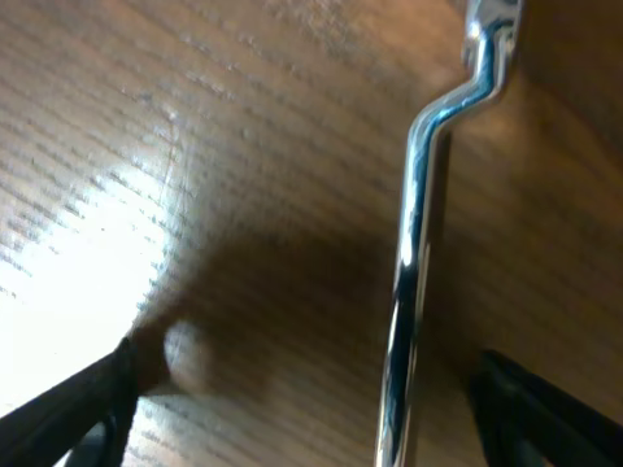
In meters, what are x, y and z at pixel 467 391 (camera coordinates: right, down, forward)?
(0.036, 0.036, 0.097)

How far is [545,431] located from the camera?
6.8cm

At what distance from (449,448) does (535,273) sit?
0.047m

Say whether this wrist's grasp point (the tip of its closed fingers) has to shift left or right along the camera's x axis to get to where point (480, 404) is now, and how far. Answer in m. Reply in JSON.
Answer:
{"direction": "right", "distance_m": 0.039}

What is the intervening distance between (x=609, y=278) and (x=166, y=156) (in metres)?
0.098

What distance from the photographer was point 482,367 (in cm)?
9.2

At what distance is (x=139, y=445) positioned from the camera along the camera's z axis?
0.331 feet

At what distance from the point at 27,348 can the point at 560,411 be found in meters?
0.109

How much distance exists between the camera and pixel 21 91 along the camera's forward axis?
0.268ft

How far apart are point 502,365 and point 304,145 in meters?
0.061

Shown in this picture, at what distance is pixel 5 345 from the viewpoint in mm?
95

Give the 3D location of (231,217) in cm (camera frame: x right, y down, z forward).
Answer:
(-1.7, -0.3, 8.8)

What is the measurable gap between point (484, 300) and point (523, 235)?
0.053 feet

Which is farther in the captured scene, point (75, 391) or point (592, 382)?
point (592, 382)

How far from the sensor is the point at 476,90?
0.083 metres

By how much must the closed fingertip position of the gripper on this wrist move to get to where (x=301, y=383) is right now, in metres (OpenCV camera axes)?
(0.001, 0.000, 0.003)

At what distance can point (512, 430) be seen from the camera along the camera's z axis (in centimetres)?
7.8

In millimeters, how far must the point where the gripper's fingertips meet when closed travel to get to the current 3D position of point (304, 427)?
13

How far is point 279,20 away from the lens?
0.080 meters

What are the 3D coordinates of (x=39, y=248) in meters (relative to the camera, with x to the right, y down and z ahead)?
(-0.059, 0.003, 0.089)

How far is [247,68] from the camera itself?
82mm

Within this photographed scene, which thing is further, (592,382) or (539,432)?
(592,382)

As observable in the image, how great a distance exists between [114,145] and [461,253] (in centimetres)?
7.6
